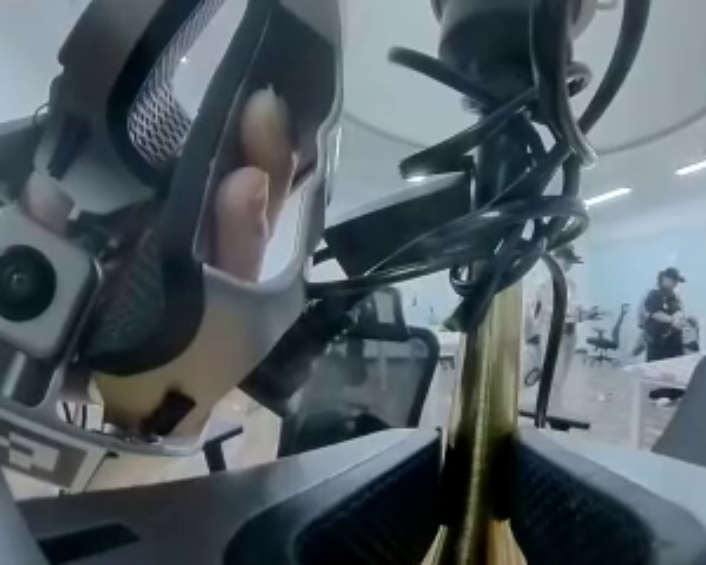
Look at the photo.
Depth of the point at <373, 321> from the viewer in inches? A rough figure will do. 44
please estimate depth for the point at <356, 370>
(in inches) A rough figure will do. 44
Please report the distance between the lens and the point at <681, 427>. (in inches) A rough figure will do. 25
